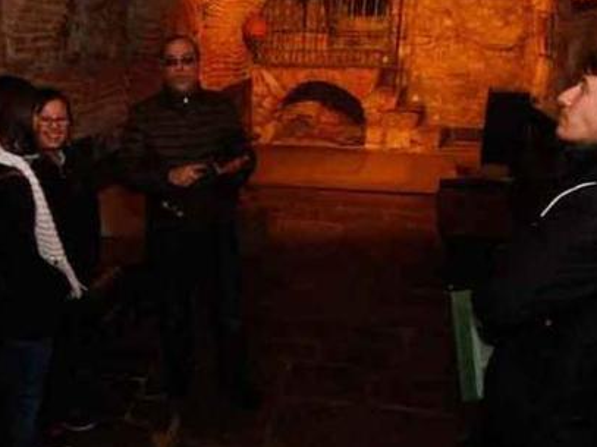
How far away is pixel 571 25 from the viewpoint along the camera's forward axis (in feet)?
26.7

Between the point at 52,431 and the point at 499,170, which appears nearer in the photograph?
the point at 52,431

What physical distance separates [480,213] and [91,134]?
3541 millimetres

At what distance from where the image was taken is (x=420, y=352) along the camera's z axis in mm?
5177

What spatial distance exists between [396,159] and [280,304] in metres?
7.44

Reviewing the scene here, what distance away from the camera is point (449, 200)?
7.25 metres

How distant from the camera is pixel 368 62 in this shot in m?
14.5

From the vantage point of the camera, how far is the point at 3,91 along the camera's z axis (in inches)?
110

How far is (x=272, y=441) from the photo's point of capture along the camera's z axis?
12.9ft

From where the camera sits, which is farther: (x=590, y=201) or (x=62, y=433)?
(x=62, y=433)

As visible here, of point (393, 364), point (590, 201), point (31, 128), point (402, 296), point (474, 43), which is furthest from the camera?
point (474, 43)

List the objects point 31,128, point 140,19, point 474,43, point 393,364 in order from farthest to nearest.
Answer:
point 474,43
point 140,19
point 393,364
point 31,128

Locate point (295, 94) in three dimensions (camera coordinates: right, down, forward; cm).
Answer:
(-10, -258, 1507)

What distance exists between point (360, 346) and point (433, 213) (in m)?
4.14

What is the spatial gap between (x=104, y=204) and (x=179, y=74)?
6.78 ft

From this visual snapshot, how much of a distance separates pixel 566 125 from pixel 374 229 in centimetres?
600

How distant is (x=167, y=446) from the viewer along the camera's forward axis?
3.79 meters

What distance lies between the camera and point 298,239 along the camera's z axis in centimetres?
772

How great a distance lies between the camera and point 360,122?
1514 cm

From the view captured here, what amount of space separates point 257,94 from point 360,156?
2.73 metres

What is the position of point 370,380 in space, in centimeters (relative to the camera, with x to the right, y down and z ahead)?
(43, 98, 471)

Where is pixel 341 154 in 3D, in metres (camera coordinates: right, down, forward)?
(0.68, -1.18, 13.03)
